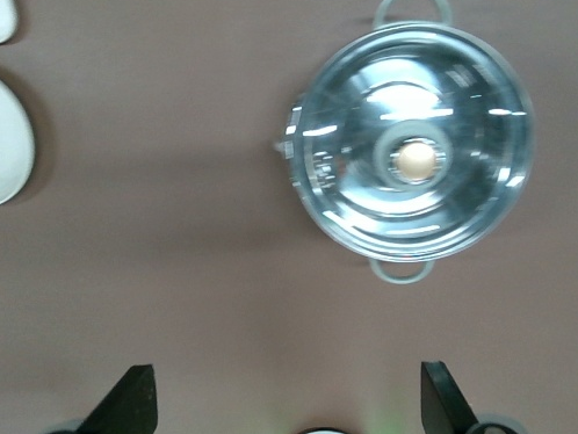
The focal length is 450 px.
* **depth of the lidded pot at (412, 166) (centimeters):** 39.0
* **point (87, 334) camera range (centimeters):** 71.0
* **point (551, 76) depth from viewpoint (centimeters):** 51.5
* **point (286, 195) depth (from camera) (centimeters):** 60.4
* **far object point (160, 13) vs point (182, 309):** point (182, 309)
